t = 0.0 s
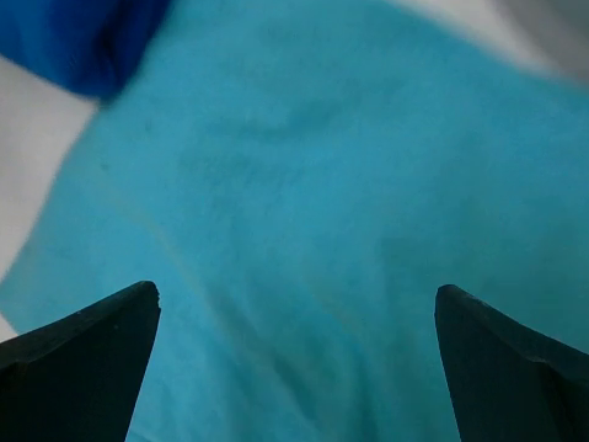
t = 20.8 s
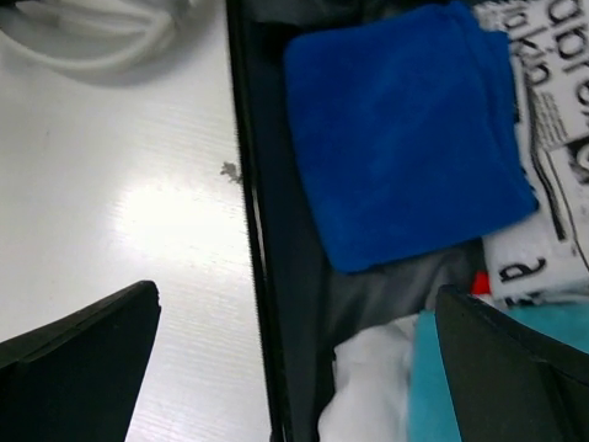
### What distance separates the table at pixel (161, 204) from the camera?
Close to 41 cm.

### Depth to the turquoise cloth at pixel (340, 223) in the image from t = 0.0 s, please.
About 17 cm.

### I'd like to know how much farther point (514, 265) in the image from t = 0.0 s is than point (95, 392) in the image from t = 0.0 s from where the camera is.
4 cm farther.

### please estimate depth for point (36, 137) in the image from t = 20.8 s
Maybe 43 cm.

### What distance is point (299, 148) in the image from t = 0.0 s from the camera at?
About 17 cm.

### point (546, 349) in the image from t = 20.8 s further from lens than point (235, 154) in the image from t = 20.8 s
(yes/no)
no

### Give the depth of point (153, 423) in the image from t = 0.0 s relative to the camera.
About 19 cm.

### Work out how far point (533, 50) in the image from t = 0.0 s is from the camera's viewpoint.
Estimated at 16 cm.

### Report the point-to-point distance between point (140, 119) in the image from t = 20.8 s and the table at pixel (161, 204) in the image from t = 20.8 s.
Around 8 cm.

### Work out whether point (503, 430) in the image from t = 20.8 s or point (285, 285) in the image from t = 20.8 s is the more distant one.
Point (285, 285) in the image from t = 20.8 s is further away.

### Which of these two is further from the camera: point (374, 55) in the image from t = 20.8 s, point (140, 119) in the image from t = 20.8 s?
Point (140, 119) in the image from t = 20.8 s is further away.

